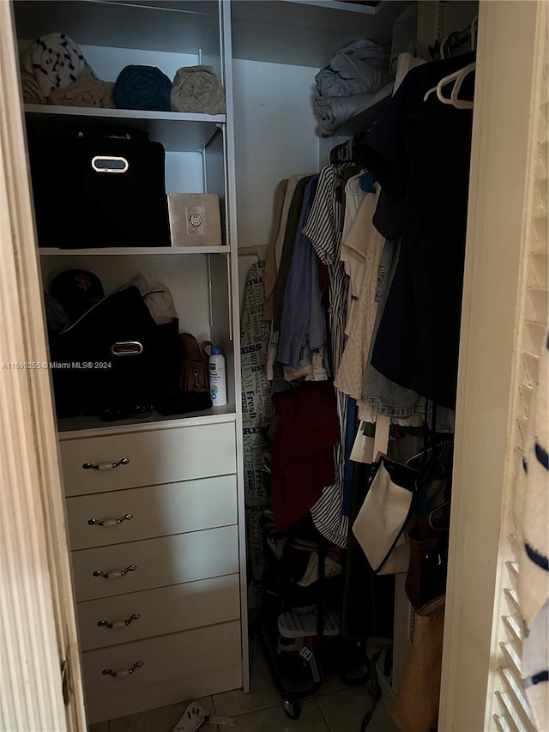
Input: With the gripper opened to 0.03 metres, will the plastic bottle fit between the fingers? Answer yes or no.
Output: No
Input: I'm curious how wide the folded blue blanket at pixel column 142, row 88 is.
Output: Maybe 0.16 metres.
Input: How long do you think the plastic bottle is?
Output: 0.19 metres end to end.
